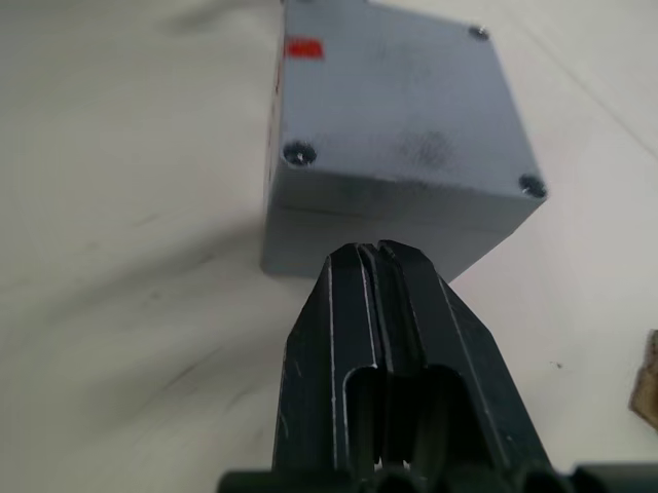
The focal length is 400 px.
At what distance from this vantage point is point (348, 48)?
0.361 ft

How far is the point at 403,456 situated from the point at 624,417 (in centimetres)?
11.6

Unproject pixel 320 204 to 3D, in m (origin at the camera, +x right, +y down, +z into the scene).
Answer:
(-0.002, -0.009, 0.096)

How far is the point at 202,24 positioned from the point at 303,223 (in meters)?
0.134

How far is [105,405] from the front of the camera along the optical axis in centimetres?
10.3

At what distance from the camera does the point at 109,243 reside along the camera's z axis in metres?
0.124

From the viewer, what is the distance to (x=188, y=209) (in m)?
0.136

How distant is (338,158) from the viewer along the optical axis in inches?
3.47

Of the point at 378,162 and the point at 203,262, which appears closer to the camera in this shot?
the point at 378,162

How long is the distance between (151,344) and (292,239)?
0.050m

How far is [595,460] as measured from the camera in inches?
5.02

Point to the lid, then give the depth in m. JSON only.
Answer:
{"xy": [401, 98], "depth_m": 0.104}

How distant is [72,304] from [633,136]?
28.3cm

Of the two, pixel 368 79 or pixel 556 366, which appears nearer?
pixel 368 79

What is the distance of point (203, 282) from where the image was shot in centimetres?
12.5

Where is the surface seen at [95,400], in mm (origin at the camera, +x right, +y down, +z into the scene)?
(-60, 40, 103)

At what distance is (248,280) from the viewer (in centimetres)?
12.9

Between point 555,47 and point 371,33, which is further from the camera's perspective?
point 555,47
